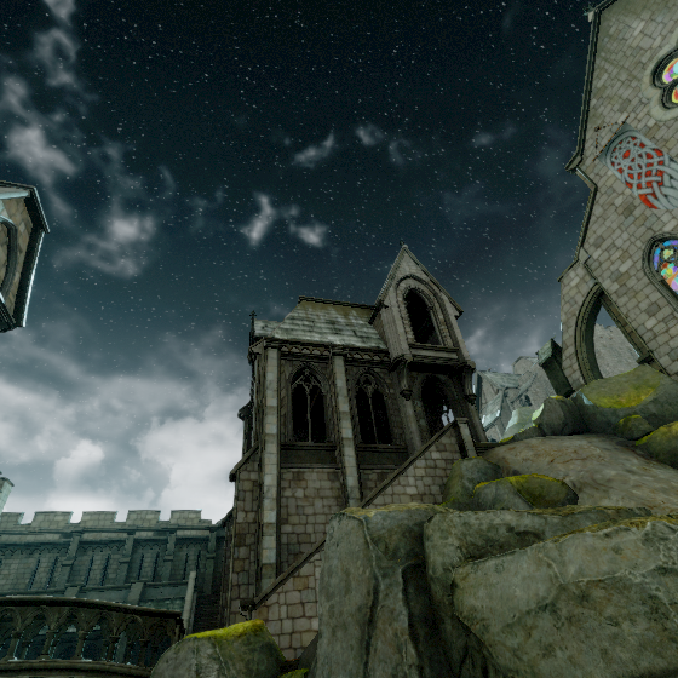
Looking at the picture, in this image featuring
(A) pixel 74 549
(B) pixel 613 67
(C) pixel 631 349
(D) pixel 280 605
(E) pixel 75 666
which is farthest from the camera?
(C) pixel 631 349

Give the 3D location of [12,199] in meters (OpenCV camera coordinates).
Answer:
(-14.00, -5.98, 16.85)

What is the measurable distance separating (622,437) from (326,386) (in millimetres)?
11952

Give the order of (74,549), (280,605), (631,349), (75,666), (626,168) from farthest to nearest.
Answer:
1. (631,349)
2. (74,549)
3. (626,168)
4. (280,605)
5. (75,666)

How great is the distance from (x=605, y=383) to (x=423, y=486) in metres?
8.72

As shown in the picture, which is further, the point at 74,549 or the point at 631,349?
the point at 631,349

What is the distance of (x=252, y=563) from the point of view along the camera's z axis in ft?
43.2

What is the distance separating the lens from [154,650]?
11.4m

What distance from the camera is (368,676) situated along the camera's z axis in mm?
4909

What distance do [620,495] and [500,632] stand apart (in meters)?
7.97

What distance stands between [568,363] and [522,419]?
23.1 meters

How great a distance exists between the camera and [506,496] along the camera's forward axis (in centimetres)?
1115

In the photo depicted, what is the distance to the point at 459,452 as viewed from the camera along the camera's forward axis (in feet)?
50.9

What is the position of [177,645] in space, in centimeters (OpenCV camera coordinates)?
(-314, 599, 747)

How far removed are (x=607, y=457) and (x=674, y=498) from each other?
2.70 m

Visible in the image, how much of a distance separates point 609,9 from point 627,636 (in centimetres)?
2901

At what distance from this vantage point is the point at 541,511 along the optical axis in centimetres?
517

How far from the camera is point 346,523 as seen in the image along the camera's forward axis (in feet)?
21.6

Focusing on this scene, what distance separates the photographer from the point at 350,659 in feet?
17.8

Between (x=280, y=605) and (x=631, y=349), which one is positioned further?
(x=631, y=349)

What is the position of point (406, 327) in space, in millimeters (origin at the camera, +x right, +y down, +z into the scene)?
(3780, -614, 21675)

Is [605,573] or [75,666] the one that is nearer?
[605,573]

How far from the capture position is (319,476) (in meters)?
15.7
